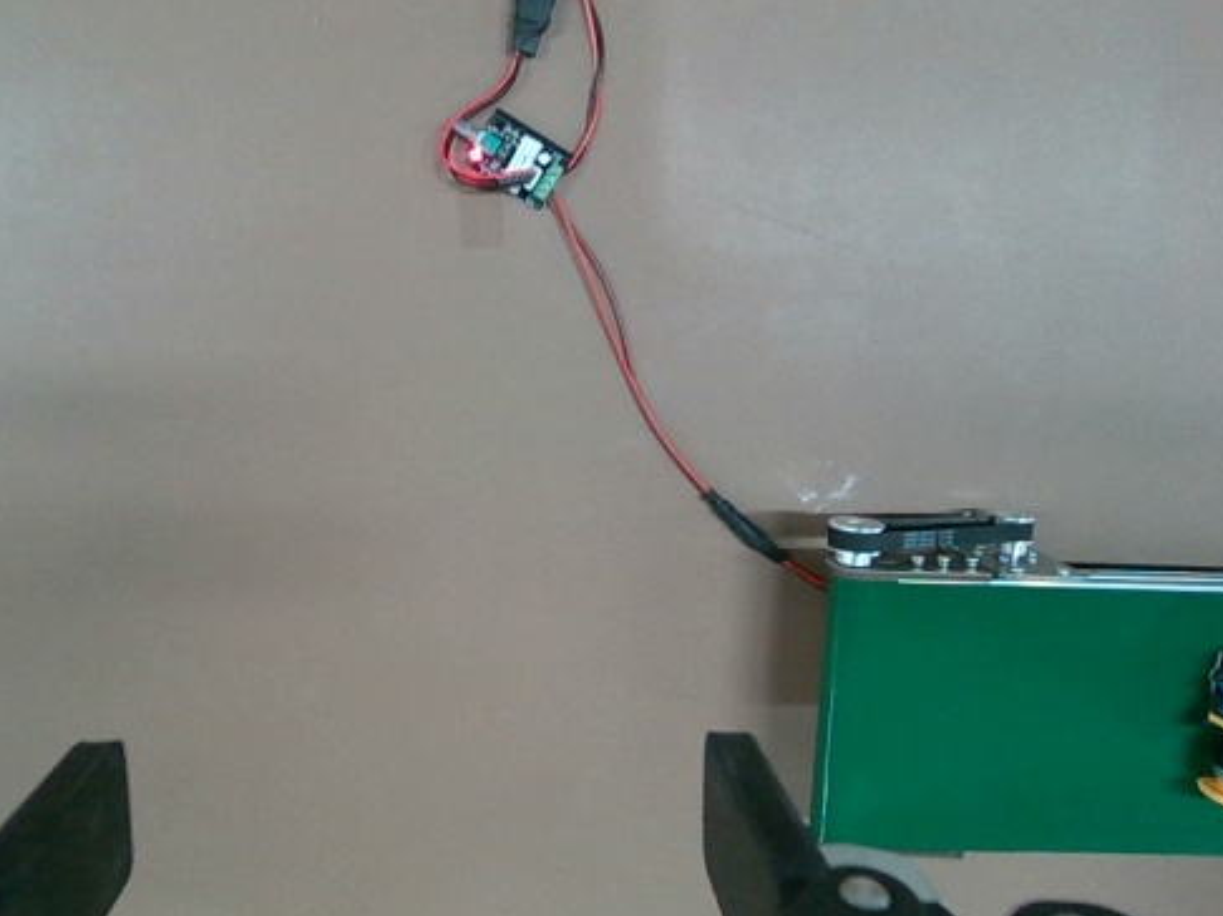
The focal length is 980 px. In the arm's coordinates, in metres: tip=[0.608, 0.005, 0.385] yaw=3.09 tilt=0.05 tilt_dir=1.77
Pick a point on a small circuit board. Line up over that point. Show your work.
Small circuit board: at (517, 152)
Where the gripper would land: (458, 409)
Gap right in the image ≈ 0.035 m
Gap up in the image ≈ 0.142 m
Image right, in the arm's axes = (cos(yaw), sin(yaw)) = (cos(3.09), sin(3.09)) = (-0.999, 0.052)
Image up, in the arm's axes = (-sin(yaw), cos(yaw)) = (-0.052, -0.999)
Move = gap right * image right + gap up * image up = 0.035 * (-0.999, 0.052) + 0.142 * (-0.052, -0.999) = (-0.042, -0.140) m
Target = tip + move = (0.608, 0.005) + (-0.042, -0.140) = (0.566, -0.135) m
Distance to move = sqrt((-0.042)^2 + (-0.140)^2) = 0.146 m
Already lined up (within 0.02 m)? 0.146 >= 0.02, so no
